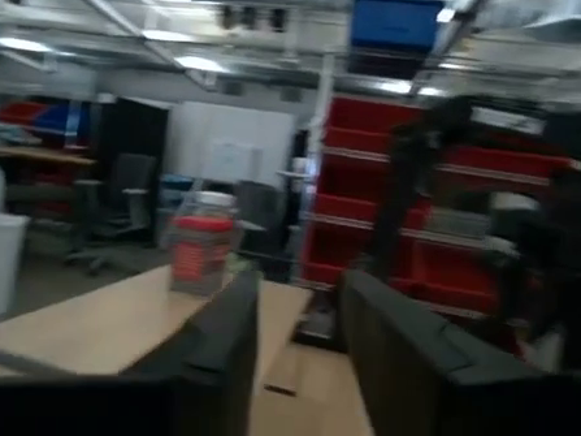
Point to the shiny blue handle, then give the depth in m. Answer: No shiny blue handle in view.
Camera-to-surface at <115, 154> range? Answer: 3.91 meters.
I need to know which is nearer the camera, the surface at <299, 125> or the red jar. Answer: The red jar.
